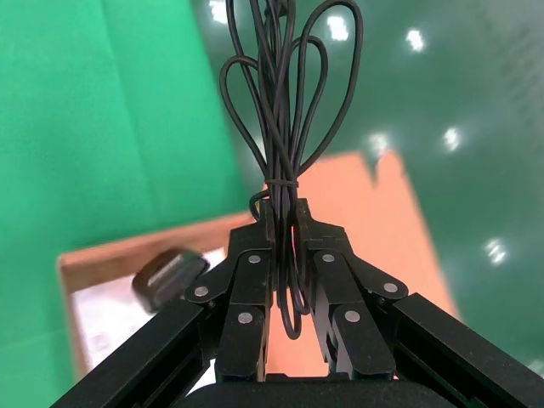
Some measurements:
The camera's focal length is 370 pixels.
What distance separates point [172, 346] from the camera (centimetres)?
8.4
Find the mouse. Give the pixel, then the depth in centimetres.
[168, 276], 30.9cm
